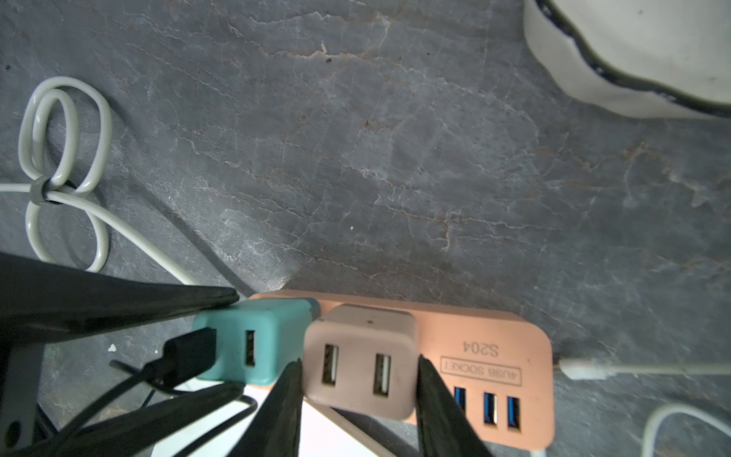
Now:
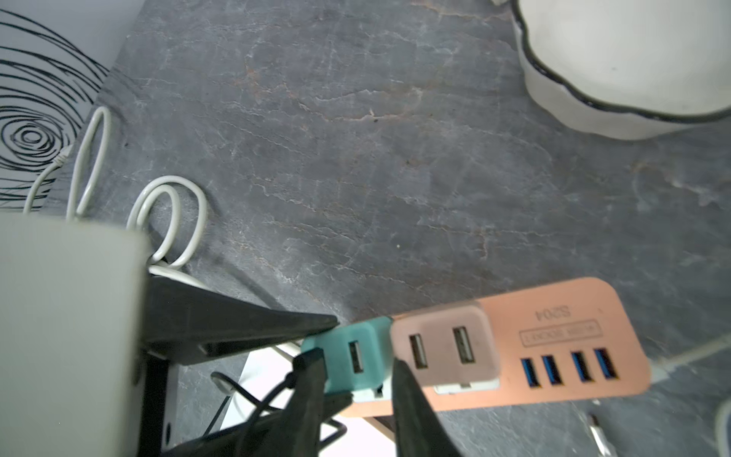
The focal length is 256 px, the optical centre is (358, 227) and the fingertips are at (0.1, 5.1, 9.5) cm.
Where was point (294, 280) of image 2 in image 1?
[236, 258]
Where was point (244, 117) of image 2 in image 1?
[158, 40]
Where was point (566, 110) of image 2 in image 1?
[568, 72]
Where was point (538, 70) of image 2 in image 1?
[541, 9]
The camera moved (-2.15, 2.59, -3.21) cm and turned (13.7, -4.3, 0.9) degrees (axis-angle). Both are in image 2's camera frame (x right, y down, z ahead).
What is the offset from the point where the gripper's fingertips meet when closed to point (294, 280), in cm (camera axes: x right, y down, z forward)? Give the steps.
In image 1: (236, 258)
Lens distortion: small
Without the rotation = (236, 258) rotated by (-13.7, 4.3, -0.9) degrees = (253, 323)
Parallax in y = 323 − 280 = 43 px
Pixels from centre = 323 − 227 = 96 px
Depth = (focal length × move down − pixels from centre × move ahead) / parallax = (256 × 2.59 − 96 × (-3.21)) / 43 = (663.04 − (-308.16)) / 43 = 971.2 / 43 = 22.6 cm
Right of the camera ≈ -5.6 cm
Down from the camera ≈ 4.3 cm
From the fingertips = (right, down, depth) − fingertips = (-5.6, 4.3, 22.6) − (0.1, 5.1, 9.5) = (-5.7, -0.8, 13.1) cm
Between the fingers? no
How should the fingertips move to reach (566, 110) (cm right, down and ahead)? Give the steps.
In image 1: (568, 72)
Lens distortion: small
Without the rotation = (568, 72) rotated by (-13.7, 4.3, -0.9) degrees = (574, 137)
Parallax in y = 137 − 110 = 27 px
Pixels from centre = 137 − 227 = -90 px
Depth = (focal length × move down − pixels from centre × move ahead) / parallax = (256 × 2.59 − (-90) × (-3.21)) / 27 = (663.04 − 288.9) / 27 = 374.14 / 27 = 13.9 cm
Right of the camera ≈ 11.3 cm
Down from the camera ≈ -6.0 cm
From the fingertips = (right, down, depth) − fingertips = (11.3, -6.0, 13.9) − (0.1, 5.1, 9.5) = (11.2, -11.1, 4.4) cm
Between the fingers? no
